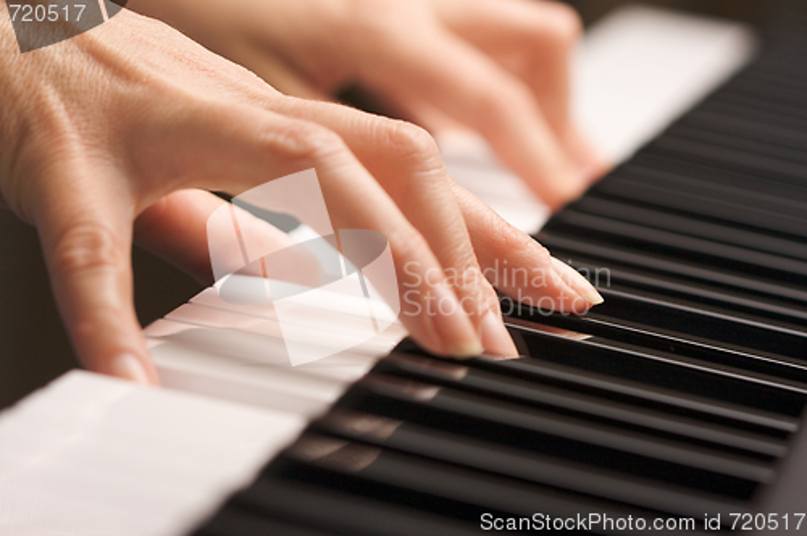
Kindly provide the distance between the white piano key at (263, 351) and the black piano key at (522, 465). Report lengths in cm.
6.0

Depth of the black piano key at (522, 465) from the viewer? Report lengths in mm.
211

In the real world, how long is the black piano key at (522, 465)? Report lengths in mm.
82

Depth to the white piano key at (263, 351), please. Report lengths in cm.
23.4

